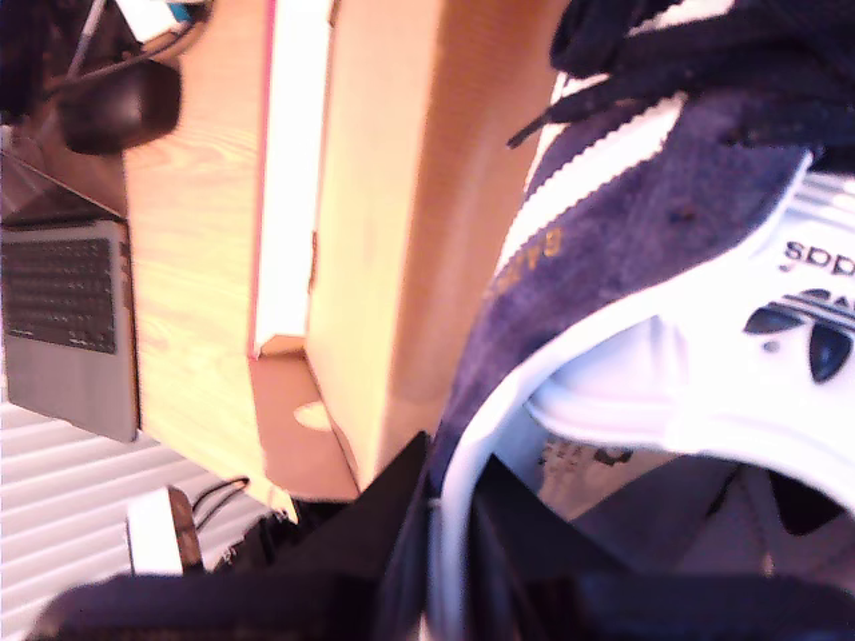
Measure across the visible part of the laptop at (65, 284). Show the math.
Physical size ≈ 28.7 cm
Edge pixels: (60, 182), (73, 423)
Apparent size = sqrt((73 - 60)^2 + (423 - 182)^2) = 241 px
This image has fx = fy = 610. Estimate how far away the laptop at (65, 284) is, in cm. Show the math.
Distance from the camera = focal length * physical size / apparent size = 610 * 28.7 / 241 = 72.6 cm
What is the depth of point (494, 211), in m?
0.28
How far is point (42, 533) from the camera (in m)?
0.88
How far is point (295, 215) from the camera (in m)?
0.43
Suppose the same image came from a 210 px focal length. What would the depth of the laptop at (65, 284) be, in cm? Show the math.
Distance from the camera = focal length * physical size / apparent size = 210 * 28.7 / 241 = 25.0 cm
